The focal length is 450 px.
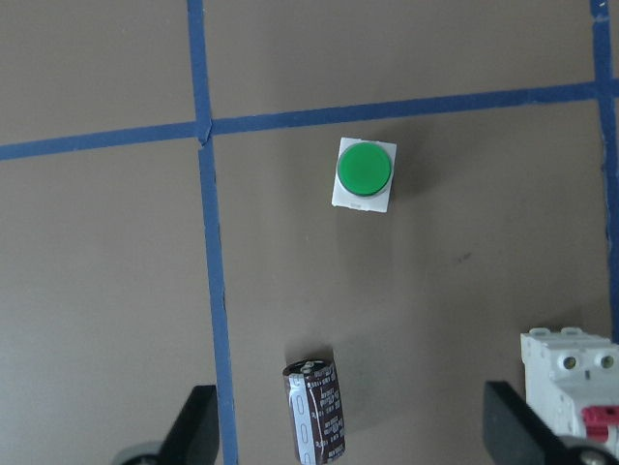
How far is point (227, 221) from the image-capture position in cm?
28.1

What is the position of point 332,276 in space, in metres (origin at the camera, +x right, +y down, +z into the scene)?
(0.011, 0.028, 0.275)

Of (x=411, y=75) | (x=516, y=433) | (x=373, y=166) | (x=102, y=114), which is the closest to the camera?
(x=516, y=433)

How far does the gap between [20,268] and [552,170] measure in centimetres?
34.1

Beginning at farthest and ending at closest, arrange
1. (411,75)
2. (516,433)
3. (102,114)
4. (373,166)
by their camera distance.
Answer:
(102,114), (411,75), (373,166), (516,433)

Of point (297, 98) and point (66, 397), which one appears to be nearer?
point (297, 98)

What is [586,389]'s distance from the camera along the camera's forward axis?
20.8 centimetres

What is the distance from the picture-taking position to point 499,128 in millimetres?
261

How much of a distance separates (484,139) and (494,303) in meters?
0.097

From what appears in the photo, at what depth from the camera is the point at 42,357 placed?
0.298 meters

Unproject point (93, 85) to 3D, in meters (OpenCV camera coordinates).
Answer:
(-0.142, -0.094, 0.287)

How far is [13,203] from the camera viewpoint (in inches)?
11.65

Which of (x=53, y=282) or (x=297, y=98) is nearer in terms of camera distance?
(x=297, y=98)

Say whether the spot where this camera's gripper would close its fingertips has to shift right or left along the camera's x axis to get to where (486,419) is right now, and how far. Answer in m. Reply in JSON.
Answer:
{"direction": "right", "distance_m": 0.044}

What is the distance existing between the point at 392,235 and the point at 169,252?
141 mm

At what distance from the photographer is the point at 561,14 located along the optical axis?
256 mm

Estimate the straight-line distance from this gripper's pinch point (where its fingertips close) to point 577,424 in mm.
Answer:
115

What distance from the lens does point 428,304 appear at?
0.269 meters

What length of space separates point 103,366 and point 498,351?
25.0 centimetres

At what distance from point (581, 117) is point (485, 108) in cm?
5.4

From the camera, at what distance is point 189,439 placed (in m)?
0.115

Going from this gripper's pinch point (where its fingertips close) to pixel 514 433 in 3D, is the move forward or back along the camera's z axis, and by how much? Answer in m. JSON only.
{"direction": "back", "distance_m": 0.037}

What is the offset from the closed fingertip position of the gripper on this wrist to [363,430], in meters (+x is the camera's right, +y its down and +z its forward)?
(0.019, 0.064, 0.115)

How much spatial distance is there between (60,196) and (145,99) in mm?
85

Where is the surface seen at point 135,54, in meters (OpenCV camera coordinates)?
(-0.113, -0.112, 0.284)

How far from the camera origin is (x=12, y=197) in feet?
0.971
